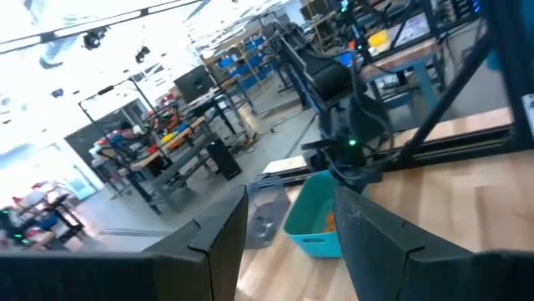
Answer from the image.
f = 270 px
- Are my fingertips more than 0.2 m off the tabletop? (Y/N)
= Y
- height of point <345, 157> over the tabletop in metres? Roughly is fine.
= 0.16
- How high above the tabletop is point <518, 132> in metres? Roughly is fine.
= 0.04
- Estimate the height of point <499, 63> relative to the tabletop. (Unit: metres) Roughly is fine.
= 0.18
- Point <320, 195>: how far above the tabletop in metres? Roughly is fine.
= 0.03
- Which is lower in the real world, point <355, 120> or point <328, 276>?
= point <328, 276>
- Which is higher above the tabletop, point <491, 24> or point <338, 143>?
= point <491, 24>
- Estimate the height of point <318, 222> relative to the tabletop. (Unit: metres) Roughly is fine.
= 0.00
